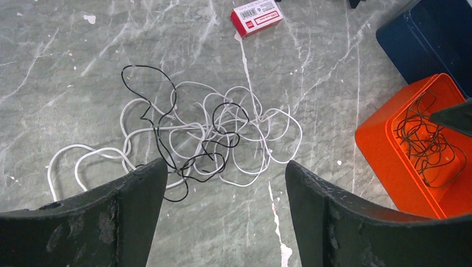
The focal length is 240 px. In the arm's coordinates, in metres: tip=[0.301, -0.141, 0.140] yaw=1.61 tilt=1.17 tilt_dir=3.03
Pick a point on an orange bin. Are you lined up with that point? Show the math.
Orange bin: pixel (408, 197)
Spot straight below the gripper: (190, 178)
Gap right in the image ≈ 0.302 m
Gap up in the image ≈ -0.019 m
Image right, in the arm's axes = (cos(yaw), sin(yaw)) = (cos(1.61), sin(1.61)) = (-0.039, 0.999)
Image up, in the arm's axes = (-sin(yaw), cos(yaw)) = (-0.999, -0.039)
Move = gap right * image right + gap up * image up = 0.302 * (-0.039, 0.999) + (-0.019) * (-0.999, -0.039) = (0.007, 0.302) m
New position = tip + move = (0.301, -0.141) + (0.007, 0.302) = (0.308, 0.161) m
Length of the move = sqrt(0.007^2 + 0.302^2) = 0.302 m
Lined up (within 0.02 m)? 0.302 >= 0.02, so no
